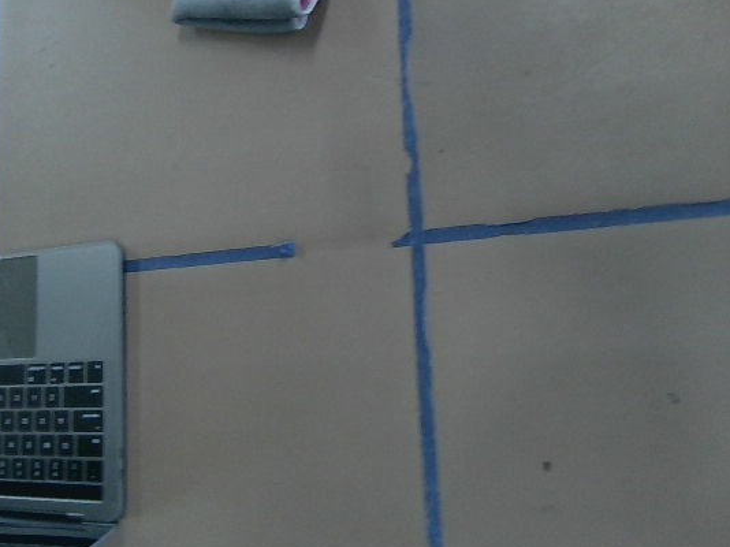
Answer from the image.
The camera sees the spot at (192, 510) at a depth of 46 centimeters.
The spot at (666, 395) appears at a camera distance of 36 centimeters.
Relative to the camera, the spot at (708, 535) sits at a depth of 35 centimeters.
